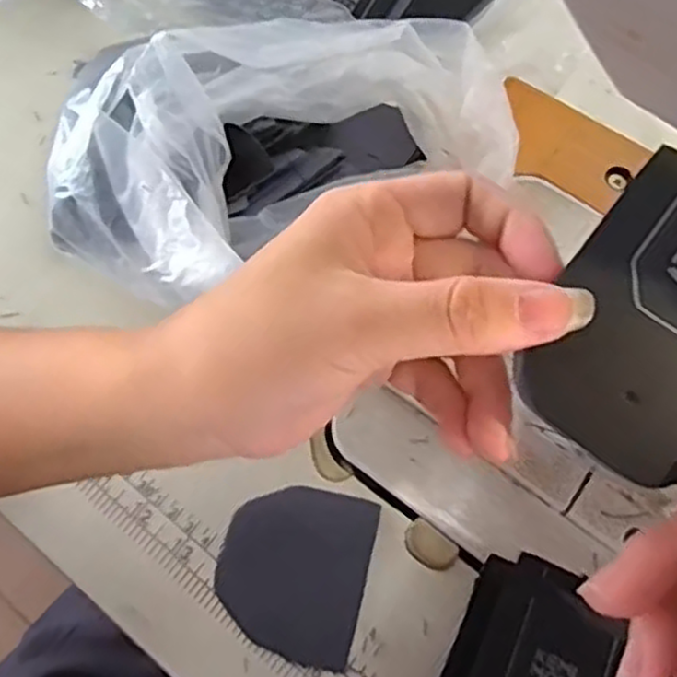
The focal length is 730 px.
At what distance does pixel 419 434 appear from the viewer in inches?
13.98

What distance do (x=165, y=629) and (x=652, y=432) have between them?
0.790 ft

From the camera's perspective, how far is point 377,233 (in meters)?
0.209

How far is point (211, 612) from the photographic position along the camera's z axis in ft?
1.113

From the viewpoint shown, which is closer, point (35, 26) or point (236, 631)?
point (236, 631)

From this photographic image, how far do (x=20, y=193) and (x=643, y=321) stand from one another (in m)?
0.345

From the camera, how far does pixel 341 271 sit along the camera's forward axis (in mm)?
194

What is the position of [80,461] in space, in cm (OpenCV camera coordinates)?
(-8.3, 3.9, 23.9)

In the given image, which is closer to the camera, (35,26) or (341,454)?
(341,454)

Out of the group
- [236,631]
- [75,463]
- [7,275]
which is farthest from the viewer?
[7,275]

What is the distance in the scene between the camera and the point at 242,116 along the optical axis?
36.4 cm

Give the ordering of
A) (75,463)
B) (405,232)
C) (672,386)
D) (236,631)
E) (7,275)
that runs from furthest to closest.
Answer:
(7,275) → (236,631) → (75,463) → (405,232) → (672,386)

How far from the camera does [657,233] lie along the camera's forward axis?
0.630ft

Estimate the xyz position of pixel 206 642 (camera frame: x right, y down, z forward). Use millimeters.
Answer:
(-58, 132, 335)

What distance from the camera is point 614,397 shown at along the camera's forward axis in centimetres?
18.9

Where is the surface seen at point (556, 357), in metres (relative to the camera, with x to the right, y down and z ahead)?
(0.057, 0.005, 0.192)

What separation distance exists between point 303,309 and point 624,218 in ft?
0.291

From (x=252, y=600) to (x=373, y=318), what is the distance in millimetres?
198

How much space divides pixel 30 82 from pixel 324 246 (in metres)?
0.316

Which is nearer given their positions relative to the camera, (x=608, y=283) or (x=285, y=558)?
(x=608, y=283)

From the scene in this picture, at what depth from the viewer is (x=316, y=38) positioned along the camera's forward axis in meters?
0.351

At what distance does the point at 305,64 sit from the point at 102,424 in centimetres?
21.4

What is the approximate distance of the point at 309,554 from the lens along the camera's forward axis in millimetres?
342
